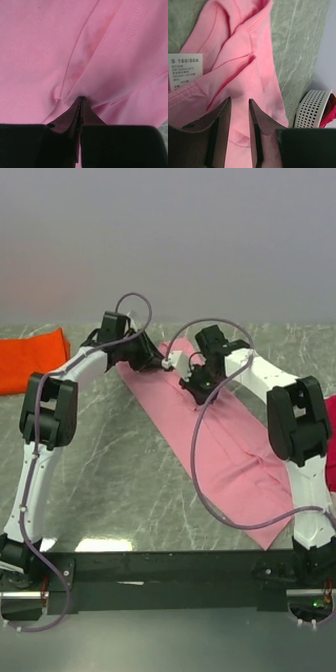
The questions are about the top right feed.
Right now, the white size label at (185, 70) is 6 centimeters from the gripper tips.
Looking down the gripper's axis, the fingertips are behind the white perforated basket at (312, 107) by 17 centimeters.
With respect to the fingers, the white perforated basket at (312, 107) is located on the right.
